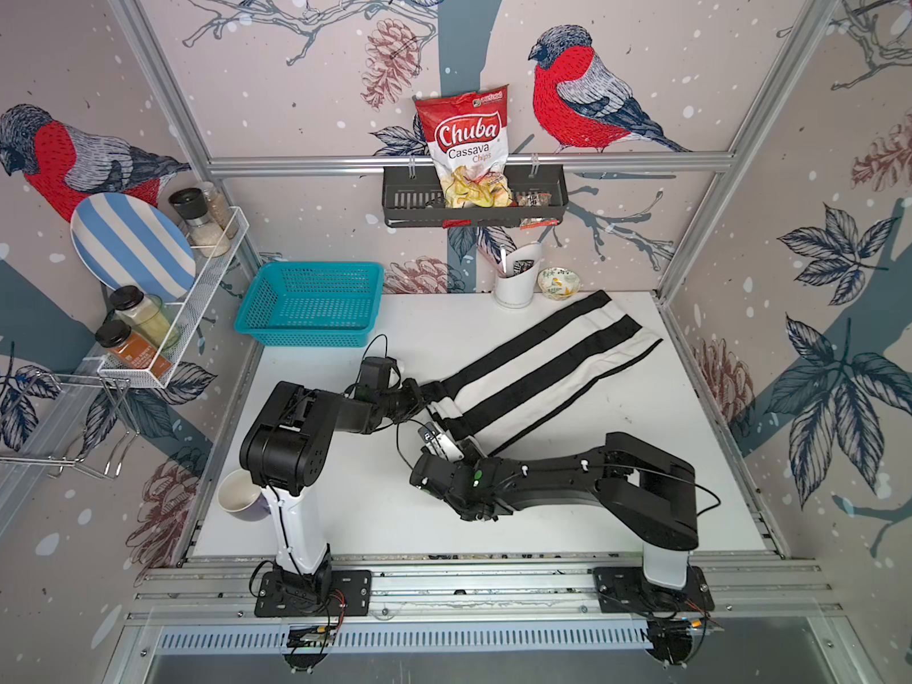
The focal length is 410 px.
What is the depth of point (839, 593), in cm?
74.1
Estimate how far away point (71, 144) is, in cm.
64.5
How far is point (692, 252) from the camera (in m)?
1.124
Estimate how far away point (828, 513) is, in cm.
75.3
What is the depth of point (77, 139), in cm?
65.5
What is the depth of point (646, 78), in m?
0.850
